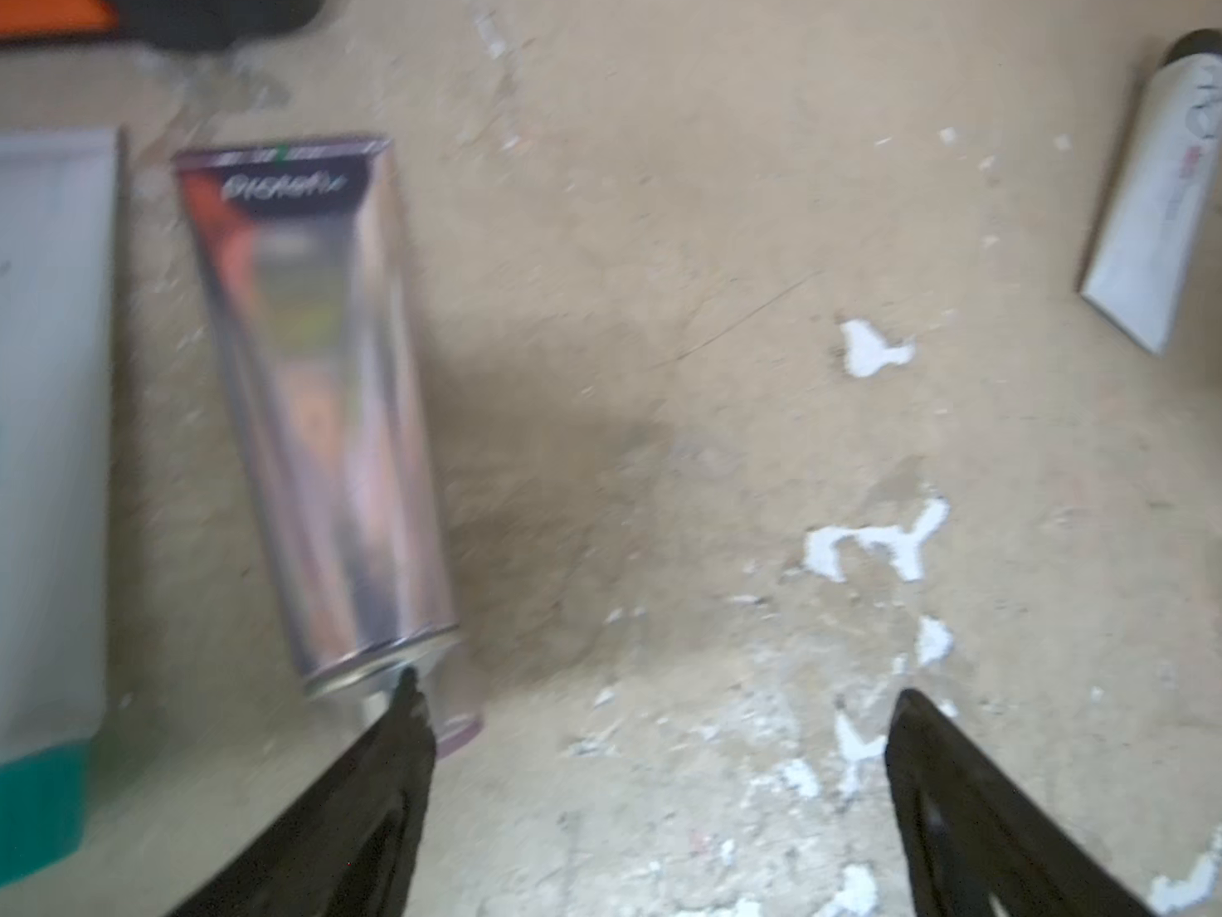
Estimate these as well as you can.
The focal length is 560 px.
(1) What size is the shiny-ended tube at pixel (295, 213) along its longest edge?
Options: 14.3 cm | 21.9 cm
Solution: 14.3 cm
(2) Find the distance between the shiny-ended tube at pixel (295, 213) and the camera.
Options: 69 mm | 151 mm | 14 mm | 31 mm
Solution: 151 mm
